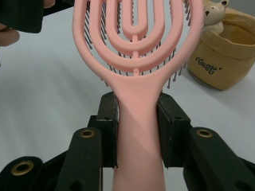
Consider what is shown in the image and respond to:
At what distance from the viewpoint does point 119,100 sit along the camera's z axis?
8.1 centimetres

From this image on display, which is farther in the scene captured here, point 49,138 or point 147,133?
point 49,138

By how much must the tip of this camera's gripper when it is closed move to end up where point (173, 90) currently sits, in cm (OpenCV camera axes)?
(6.3, -1.3, 14.4)

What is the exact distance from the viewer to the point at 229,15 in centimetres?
23.9

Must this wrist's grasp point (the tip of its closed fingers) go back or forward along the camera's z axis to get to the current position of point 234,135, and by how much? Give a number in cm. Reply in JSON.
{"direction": "forward", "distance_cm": 9.7}

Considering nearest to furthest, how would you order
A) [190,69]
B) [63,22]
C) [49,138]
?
1. [49,138]
2. [190,69]
3. [63,22]

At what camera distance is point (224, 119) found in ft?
0.73

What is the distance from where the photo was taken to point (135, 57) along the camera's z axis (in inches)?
3.40

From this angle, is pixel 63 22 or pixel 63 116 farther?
pixel 63 22

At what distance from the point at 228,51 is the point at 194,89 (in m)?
0.07

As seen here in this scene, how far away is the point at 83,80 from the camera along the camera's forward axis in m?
0.28

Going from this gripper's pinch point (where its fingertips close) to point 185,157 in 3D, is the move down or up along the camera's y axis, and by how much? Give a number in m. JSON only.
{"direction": "down", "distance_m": 0.017}

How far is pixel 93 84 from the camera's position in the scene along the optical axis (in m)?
0.27

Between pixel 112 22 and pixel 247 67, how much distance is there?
20.5cm

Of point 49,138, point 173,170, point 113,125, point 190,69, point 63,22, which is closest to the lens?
point 113,125

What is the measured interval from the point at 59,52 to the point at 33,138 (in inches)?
7.22

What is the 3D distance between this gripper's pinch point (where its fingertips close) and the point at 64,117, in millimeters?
155

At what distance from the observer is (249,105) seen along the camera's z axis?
0.24 meters

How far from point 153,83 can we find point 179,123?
2.5cm

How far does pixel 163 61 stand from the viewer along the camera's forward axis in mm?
88

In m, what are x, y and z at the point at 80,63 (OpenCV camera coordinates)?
(-0.084, -0.058, 0.308)

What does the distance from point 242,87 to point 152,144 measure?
0.24 m

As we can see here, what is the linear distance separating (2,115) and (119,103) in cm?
24.0

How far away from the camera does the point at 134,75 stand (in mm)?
86

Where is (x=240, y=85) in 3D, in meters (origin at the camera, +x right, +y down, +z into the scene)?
(0.164, -0.015, 0.259)

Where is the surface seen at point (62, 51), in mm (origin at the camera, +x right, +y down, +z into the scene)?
(-127, -87, 334)

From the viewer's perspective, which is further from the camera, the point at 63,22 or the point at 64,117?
the point at 63,22
